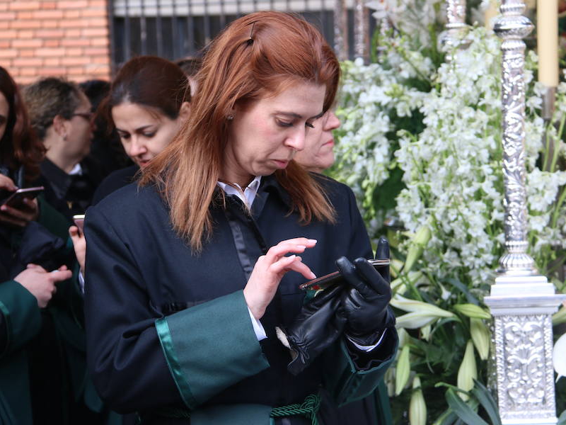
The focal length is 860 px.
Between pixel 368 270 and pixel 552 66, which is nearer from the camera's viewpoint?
pixel 368 270

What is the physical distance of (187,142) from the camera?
1.89 meters

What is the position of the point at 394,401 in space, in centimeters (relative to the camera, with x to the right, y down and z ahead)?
(37, 62, 284)

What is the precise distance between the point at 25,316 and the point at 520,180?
1.48 metres

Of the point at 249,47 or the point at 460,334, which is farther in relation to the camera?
the point at 460,334

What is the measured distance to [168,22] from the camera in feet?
29.3

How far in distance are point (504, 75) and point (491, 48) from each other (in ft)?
1.48

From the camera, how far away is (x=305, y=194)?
78.1 inches

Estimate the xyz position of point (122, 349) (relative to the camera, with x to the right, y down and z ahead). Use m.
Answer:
(-0.32, 0.27, 1.69)

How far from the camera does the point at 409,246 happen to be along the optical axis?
2.82 metres

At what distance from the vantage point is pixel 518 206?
2.41m

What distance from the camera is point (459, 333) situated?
2.74 metres

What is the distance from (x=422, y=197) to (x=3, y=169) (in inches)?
59.7

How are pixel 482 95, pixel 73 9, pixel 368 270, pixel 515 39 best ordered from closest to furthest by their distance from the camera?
pixel 368 270 → pixel 515 39 → pixel 482 95 → pixel 73 9

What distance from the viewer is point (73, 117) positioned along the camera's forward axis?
4387 mm

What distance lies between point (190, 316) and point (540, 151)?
1.68m

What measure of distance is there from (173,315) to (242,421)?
0.27 metres

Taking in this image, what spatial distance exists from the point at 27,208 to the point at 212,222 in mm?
1430

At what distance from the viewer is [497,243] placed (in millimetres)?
2734

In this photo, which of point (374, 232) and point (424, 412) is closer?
point (424, 412)

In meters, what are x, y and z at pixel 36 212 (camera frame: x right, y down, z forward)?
(-0.89, 0.00, 3.10)

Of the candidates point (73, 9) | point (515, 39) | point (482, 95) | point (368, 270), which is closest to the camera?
point (368, 270)

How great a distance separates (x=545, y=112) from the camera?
10.4 ft
